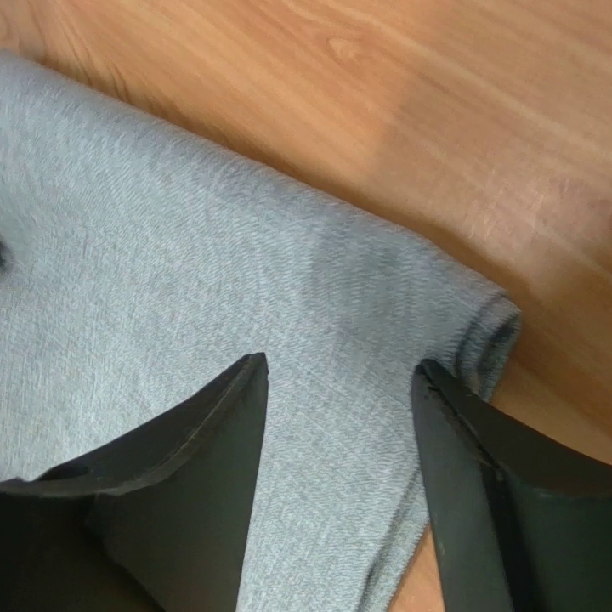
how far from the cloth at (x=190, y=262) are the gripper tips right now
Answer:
7.9 centimetres
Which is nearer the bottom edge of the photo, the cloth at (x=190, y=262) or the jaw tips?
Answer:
the jaw tips
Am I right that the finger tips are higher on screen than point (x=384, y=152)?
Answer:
no
